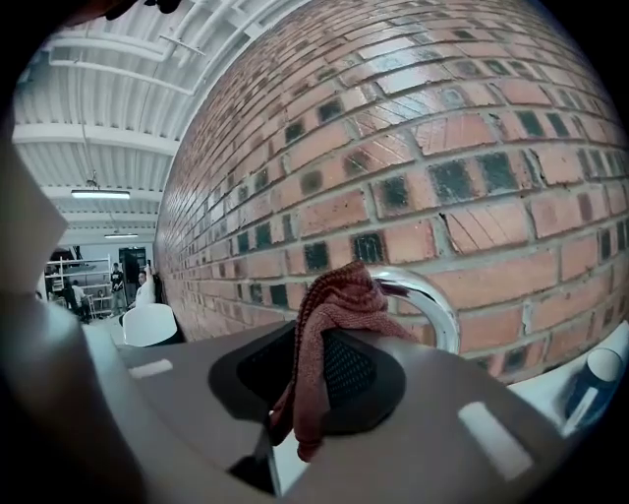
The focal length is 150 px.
Along the camera's viewing axis, the cloth near <333, 308> is 94 millimeters out.
The actual distance between the faucet near <434, 298> and the cloth near <333, 308> is close to 71 millimeters.
The distance between the lens and the faucet near <434, 298> is 82 millimeters.
The picture puts pixel <415, 271> at a depth of 156 millimeters.
Pixel <200, 296> sits 573 millimeters from the camera.
Depth comparison of pixel <336, 219> and pixel <243, 195>: the farther is pixel <243, 195>.
From the viewpoint of this photo, pixel <250, 136> is 315 millimeters away.
As the crow flies, pixel <243, 195> to pixel <336, 219> is 253 millimeters.
